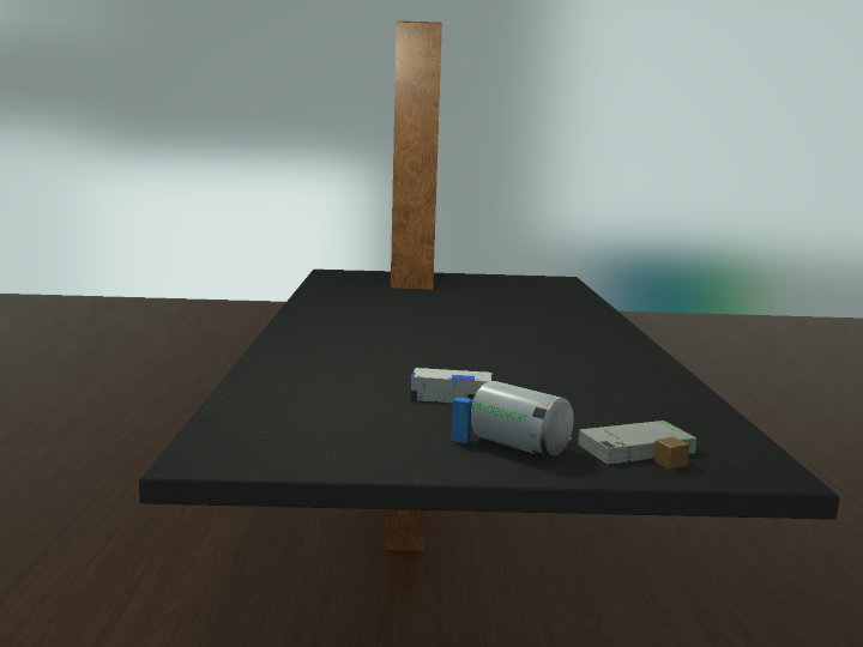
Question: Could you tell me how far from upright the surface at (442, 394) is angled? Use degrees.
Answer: 0

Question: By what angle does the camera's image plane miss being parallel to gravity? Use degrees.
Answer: 13

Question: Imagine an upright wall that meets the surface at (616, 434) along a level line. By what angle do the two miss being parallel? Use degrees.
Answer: 90

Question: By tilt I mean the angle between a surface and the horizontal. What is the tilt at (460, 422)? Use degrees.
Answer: 89

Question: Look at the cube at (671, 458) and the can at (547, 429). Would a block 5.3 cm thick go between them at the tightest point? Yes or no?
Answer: yes

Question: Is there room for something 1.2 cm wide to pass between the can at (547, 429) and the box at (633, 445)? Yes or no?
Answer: yes

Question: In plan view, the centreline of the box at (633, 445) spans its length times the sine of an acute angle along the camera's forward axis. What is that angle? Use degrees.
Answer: 21

